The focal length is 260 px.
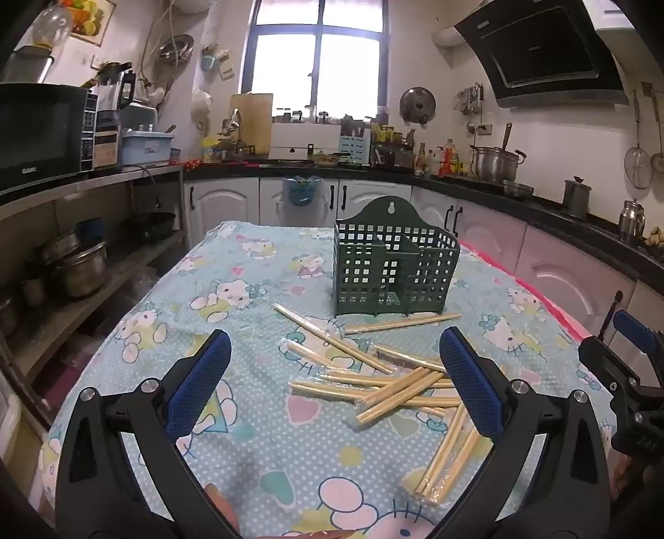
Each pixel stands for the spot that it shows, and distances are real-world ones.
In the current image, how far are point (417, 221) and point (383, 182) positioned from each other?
986 millimetres

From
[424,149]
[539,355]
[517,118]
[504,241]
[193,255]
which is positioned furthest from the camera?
[424,149]

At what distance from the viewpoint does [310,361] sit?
0.869 ft

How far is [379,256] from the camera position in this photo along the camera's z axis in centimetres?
32.5

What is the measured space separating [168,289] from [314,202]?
39.50 inches

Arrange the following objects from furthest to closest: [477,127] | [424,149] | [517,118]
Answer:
1. [424,149]
2. [477,127]
3. [517,118]

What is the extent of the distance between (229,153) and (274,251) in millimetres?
1269

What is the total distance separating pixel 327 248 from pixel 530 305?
47.1 centimetres

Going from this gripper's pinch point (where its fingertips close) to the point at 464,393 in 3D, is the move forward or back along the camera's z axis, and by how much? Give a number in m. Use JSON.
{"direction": "back", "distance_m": 0.054}

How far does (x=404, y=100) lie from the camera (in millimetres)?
1563

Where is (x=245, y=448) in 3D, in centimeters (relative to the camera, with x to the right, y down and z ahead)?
(-6.8, 14.6, 15.6)

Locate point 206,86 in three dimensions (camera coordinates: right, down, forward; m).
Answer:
(-0.889, -1.272, 1.335)

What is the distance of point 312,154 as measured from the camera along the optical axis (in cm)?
154.1

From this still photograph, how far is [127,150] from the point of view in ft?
2.255

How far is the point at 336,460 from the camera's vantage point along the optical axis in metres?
0.156

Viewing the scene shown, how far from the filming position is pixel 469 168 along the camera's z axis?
1.407 m

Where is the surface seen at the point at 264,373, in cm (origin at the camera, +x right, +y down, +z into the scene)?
(-6.8, 11.2, 23.8)

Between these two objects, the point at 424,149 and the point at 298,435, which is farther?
the point at 424,149

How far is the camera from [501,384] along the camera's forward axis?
0.210ft

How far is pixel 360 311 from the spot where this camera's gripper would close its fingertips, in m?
0.236

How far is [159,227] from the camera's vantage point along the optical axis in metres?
1.003

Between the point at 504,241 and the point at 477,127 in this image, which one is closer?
the point at 504,241

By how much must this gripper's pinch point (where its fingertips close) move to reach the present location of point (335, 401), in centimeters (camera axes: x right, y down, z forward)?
(0.4, 9.4, 8.4)

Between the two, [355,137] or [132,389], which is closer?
[132,389]

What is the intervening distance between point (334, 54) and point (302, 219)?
1446 mm

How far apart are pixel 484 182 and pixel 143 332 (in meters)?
1.152

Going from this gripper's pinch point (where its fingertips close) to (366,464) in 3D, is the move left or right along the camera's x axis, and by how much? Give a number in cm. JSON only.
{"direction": "right", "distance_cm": 2.8}
